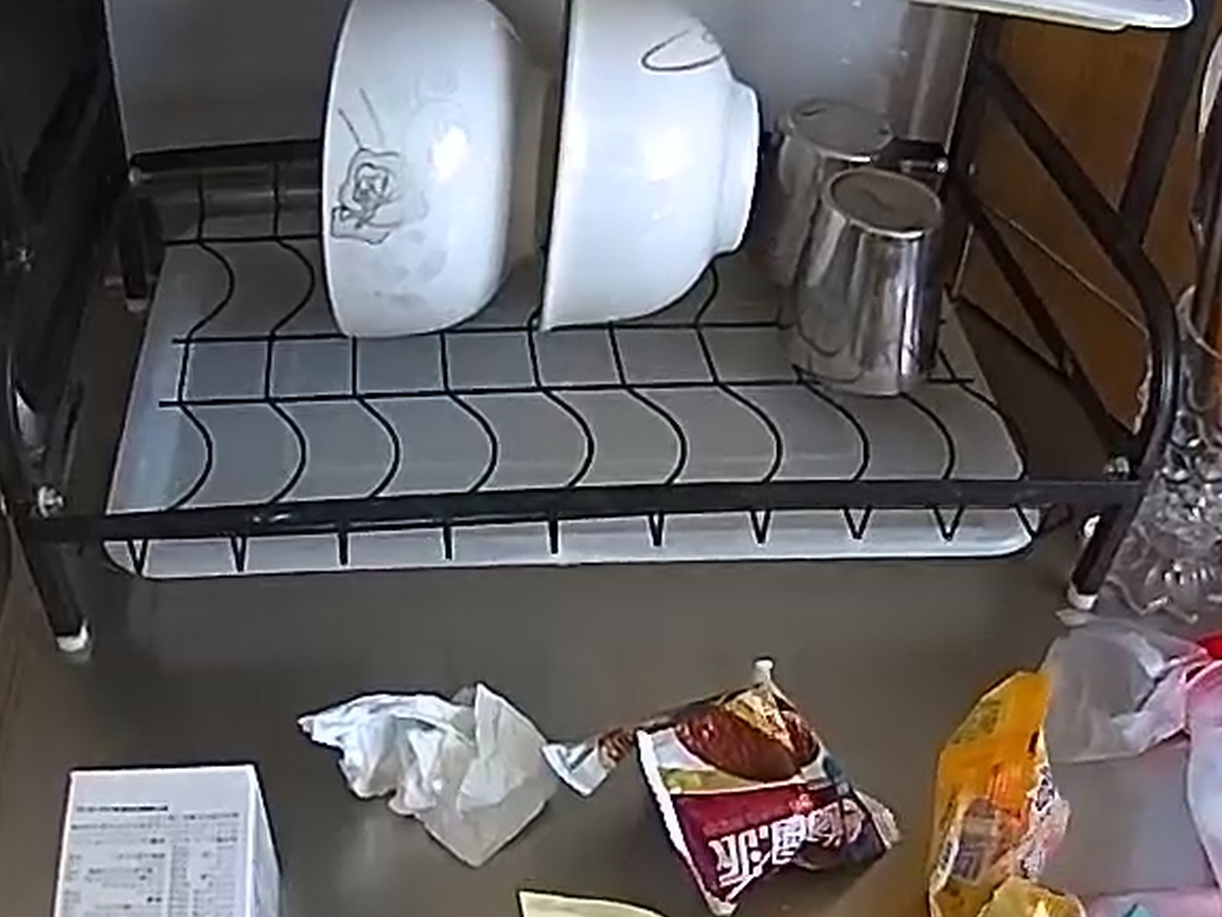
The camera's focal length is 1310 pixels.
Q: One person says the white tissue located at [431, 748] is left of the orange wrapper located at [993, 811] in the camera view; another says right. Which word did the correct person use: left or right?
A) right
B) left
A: B
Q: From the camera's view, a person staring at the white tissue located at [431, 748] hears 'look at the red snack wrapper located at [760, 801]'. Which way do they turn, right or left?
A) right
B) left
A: A
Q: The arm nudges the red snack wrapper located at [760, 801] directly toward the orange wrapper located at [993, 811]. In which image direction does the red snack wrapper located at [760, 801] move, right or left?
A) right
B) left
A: A
